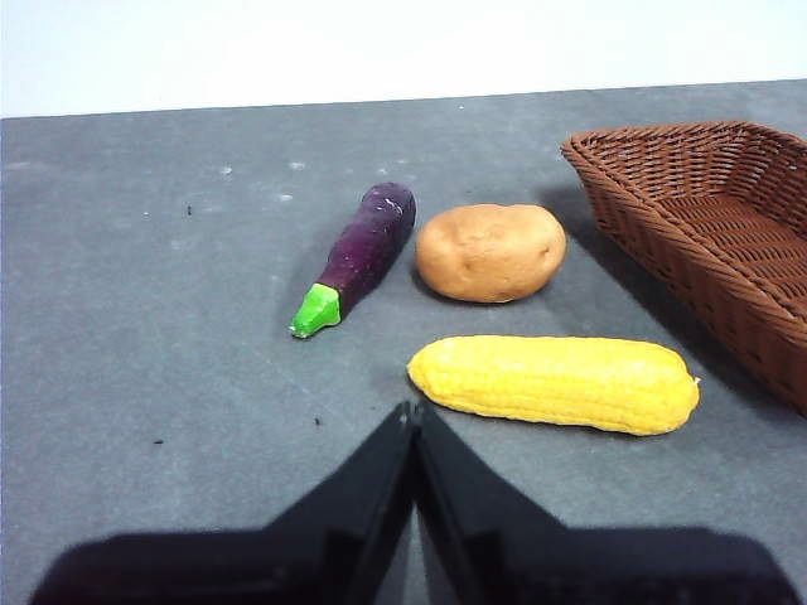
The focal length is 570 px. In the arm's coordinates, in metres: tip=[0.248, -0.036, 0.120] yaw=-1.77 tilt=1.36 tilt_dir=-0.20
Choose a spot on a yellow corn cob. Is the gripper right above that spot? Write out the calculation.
Yellow corn cob: at (634, 387)
Going straight down, the gripper lands: below the image
Offset right in the image ≈ 0.100 m
Offset up in the image ≈ 0.098 m
Image right, in the arm's axes = (cos(yaw), sin(yaw)) = (cos(-1.77), sin(-1.77)) = (-0.198, -0.980)
Image up, in the arm's axes = (-sin(yaw), cos(yaw)) = (0.980, -0.198)
Move = offset right × image right + offset up × image up = 0.100 × (-0.198, -0.980) + 0.098 × (0.980, -0.198) = (0.076, -0.117) m
Target = tip + move = (0.248, -0.036) + (0.076, -0.117) = (0.324, -0.153) m
Length of the move = √(0.076² + (-0.117)²) = 0.140 m
Lined up (within 0.02 m)? 0.140 ≥ 0.02, so no
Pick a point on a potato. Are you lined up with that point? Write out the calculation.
Potato: at (483, 252)
Going straight down, the gripper lands: below the image
Offset right in the image ≈ 0.042 m
Offset up in the image ≈ 0.200 m
Image right, in the arm's axes = (cos(yaw), sin(yaw)) = (cos(-1.77), sin(-1.77)) = (-0.198, -0.980)
Image up, in the arm's axes = (-sin(yaw), cos(yaw)) = (0.980, -0.198)
Move = offset right × image right + offset up × image up = 0.042 × (-0.198, -0.980) + 0.200 × (0.980, -0.198) = (0.188, -0.081) m
Target = tip + move = (0.248, -0.036) + (0.188, -0.081) = (0.436, -0.117) m
Length of the move = √(0.188² + (-0.081)²) = 0.205 m
Lined up (within 0.02 m)? 0.205 ≥ 0.02, so no
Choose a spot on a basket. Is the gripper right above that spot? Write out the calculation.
Basket: at (701, 201)
Going straight down, the gripper lands: below the image
Offset right in the image ≈ 0.241 m
Offset up in the image ≈ 0.352 m
Image right, in the arm's axes = (cos(yaw), sin(yaw)) = (cos(-1.77), sin(-1.77)) = (-0.198, -0.980)
Image up, in the arm's axes = (-sin(yaw), cos(yaw)) = (0.980, -0.198)
Move = offset right × image right + offset up × image up = 0.241 × (-0.198, -0.980) + 0.352 × (0.980, -0.198) = (0.297, -0.306) m
Target = tip + move = (0.248, -0.036) + (0.297, -0.306) = (0.545, -0.342) m
Length of the move = √(0.297² + (-0.306)²) = 0.426 m
Lined up (within 0.02 m)? 0.426 ≥ 0.02, so no
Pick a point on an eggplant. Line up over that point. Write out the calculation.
Eggplant: at (368, 246)
Going straight down, the gripper lands: below the image
Offset right in the image ≈ -0.026 m
Offset up in the image ≈ 0.227 m
Image right, in the arm's axes = (cos(yaw), sin(yaw)) = (cos(-1.77), sin(-1.77)) = (-0.198, -0.980)
Image up, in the arm's axes = (-sin(yaw), cos(yaw)) = (0.980, -0.198)
Move = offset right × image right + offset up × image up = -0.026 × (-0.198, -0.980) + 0.227 × (0.980, -0.198) = (0.228, -0.019) m
Target = tip + move = (0.248, -0.036) + (0.228, -0.019) = (0.476, -0.055) m
Length of the move = √(0.228² + (-0.019)²) = 0.229 m
Lined up before the move (within 0.02 m)? 0.229 ≥ 0.02, so no
